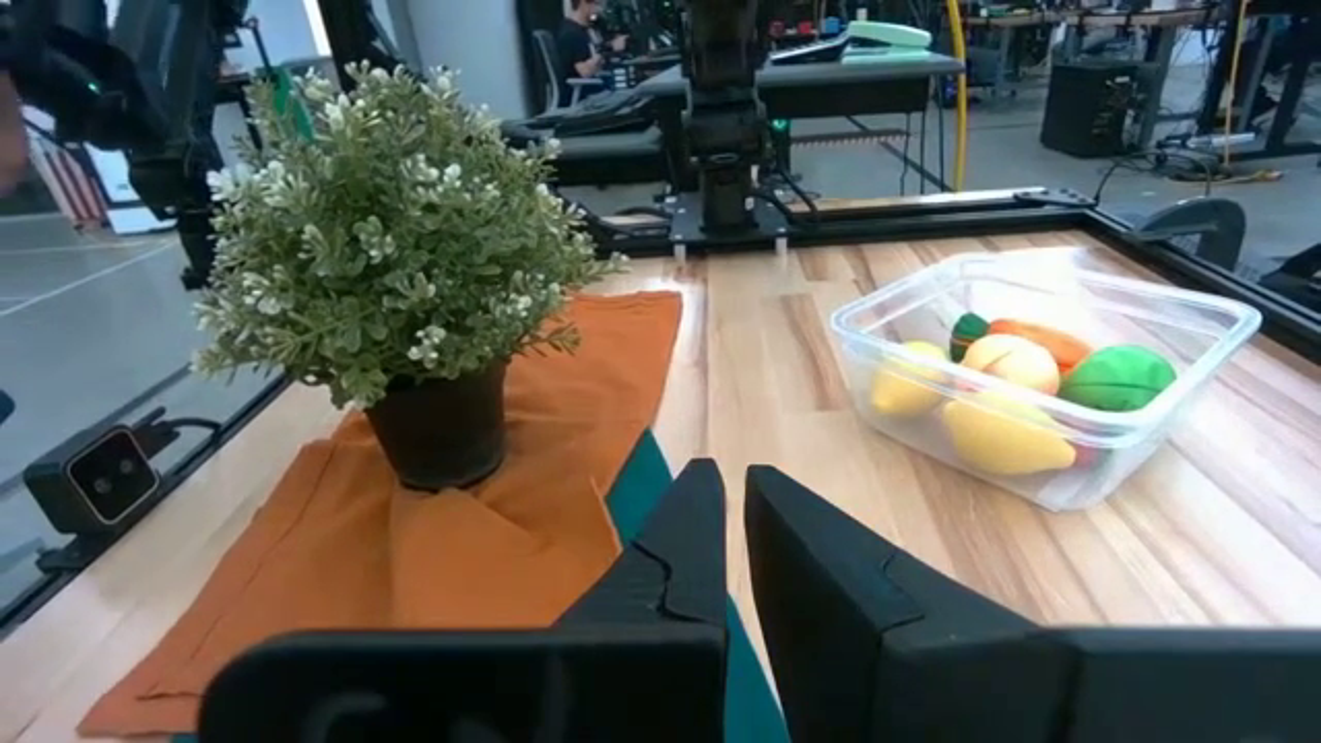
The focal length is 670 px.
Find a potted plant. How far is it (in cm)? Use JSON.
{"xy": [405, 256], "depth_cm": 27.0}
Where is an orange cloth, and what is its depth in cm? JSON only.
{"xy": [360, 554], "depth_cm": 33.2}
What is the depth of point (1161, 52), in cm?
372.6
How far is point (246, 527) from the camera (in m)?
0.358
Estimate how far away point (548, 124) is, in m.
1.250
